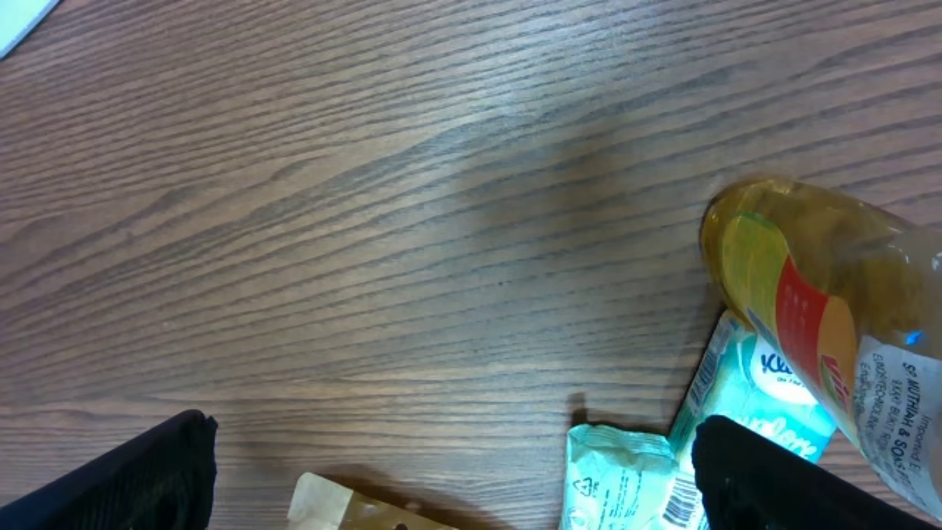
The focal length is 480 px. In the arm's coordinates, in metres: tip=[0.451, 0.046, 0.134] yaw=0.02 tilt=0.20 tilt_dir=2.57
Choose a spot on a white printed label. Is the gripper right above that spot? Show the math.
White printed label: at (898, 395)
Spot straight below the gripper: (518, 248)
Offset right in the image ≈ 0.080 m
Offset up in the image ≈ 0.012 m (as if seen from straight overhead; perspective puts the point's pixel below the landing spot)
Image right, in the arm's axes = (cos(yaw), sin(yaw)) = (cos(0.02), sin(0.02)) = (1.000, 0.020)
Image up, in the arm's axes = (-sin(yaw), cos(yaw)) = (-0.020, 1.000)
Move = offset right * image right + offset up * image up = 0.080 * (1.000, 0.020) + 0.012 * (-0.020, 1.000) = (0.080, 0.014) m
New position = tip + move = (0.451, 0.046) + (0.080, 0.014) = (0.531, 0.060) m
Length of the move = sqrt(0.080^2 + 0.014^2) = 0.081 m
Lined up (within 0.02 m)? 0.081 >= 0.02, so no
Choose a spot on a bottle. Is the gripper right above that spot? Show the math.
Bottle: at (826, 273)
Spot straight below the gripper: (518, 248)
Offset right in the image ≈ 0.081 m
Offset up in the image ≈ 0.025 m (as if seen from straight overhead; perspective puts the point's pixel below the landing spot)
Image right, in the arm's axes = (cos(yaw), sin(yaw)) = (cos(0.02), sin(0.02)) = (1.000, 0.020)
Image up, in the arm's axes = (-sin(yaw), cos(yaw)) = (-0.020, 1.000)
Move = offset right * image right + offset up * image up = 0.081 * (1.000, 0.020) + 0.025 * (-0.020, 1.000) = (0.081, 0.027) m
New position = tip + move = (0.451, 0.046) + (0.081, 0.027) = (0.532, 0.073) m
Length of the move = sqrt(0.081^2 + 0.027^2) = 0.085 m
Lined up (within 0.02 m)? 0.085 >= 0.02, so no
